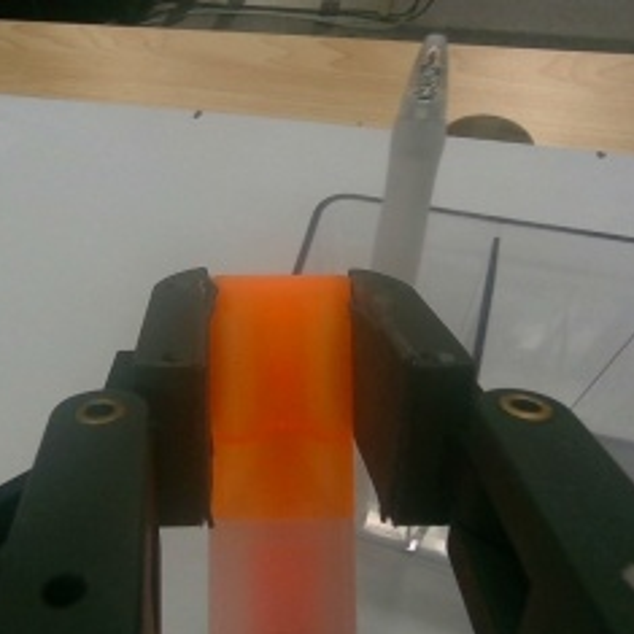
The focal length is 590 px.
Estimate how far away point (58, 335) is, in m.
0.262
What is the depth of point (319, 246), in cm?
26.6
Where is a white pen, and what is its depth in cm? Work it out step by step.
Pixel: (406, 174)
Edges: (390, 151), (438, 162)
Span in the image = √((438 - 390)² + (162 - 151)²) = 49 px
True span ≈ 1.1 cm
Distance from the camera = focal length · true span / span in the image = 590 · 1.1 / 49 = 13.2 cm
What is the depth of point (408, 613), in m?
0.187
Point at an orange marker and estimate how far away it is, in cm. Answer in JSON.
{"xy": [279, 392], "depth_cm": 9.7}
